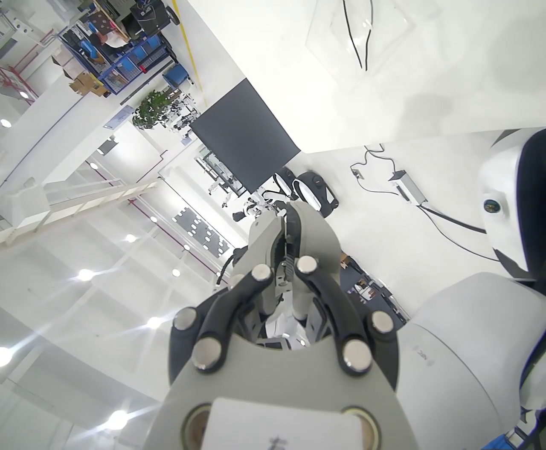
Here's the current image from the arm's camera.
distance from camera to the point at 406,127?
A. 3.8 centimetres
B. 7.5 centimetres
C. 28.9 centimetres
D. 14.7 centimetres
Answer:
C.
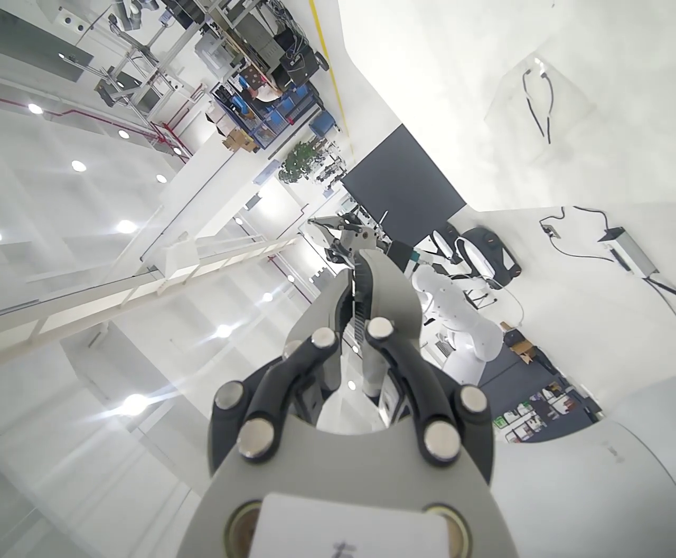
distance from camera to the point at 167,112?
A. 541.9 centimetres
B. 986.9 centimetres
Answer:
A.
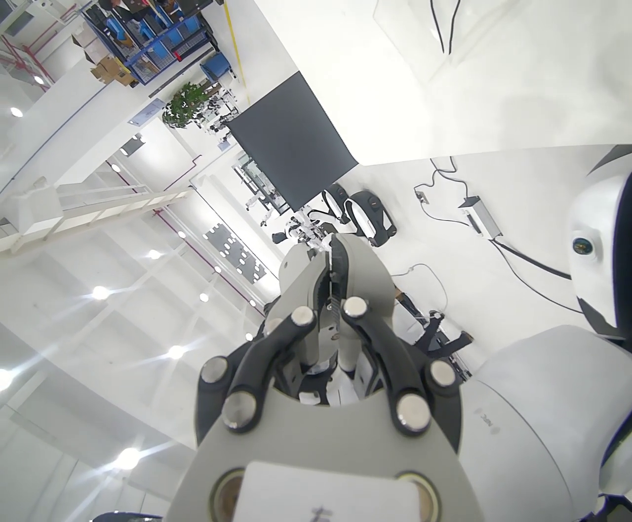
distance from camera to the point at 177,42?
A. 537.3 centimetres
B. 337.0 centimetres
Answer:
B.
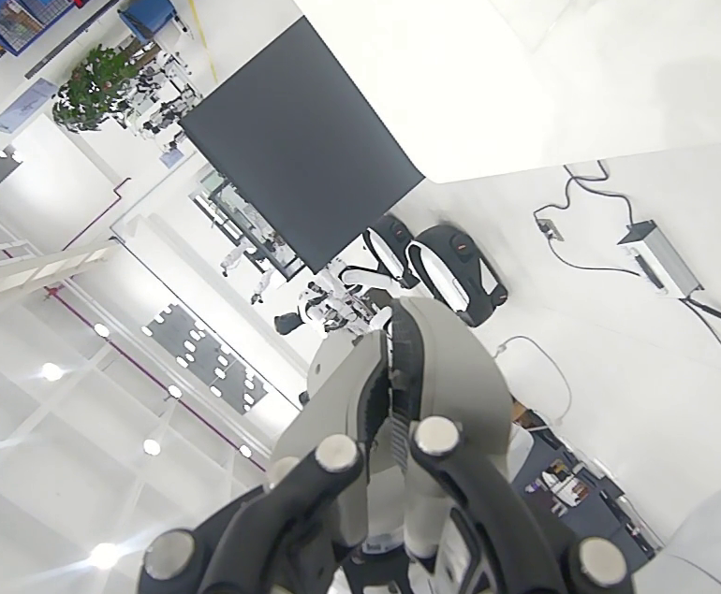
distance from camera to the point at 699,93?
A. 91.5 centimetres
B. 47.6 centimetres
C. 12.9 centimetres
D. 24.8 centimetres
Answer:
D.
